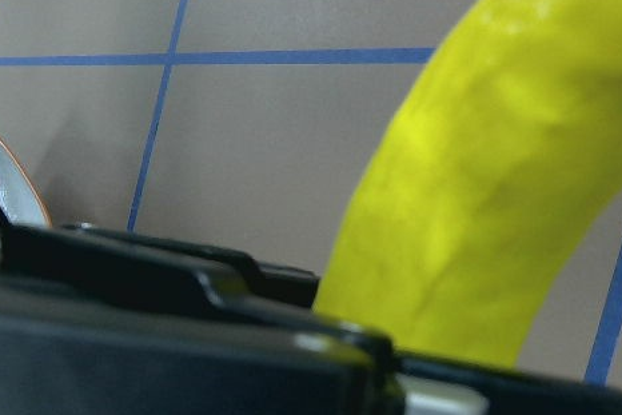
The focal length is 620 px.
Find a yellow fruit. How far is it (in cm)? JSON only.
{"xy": [575, 70], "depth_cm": 9.1}
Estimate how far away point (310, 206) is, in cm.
43.6
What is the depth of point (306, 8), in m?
0.459
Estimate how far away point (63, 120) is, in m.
0.655
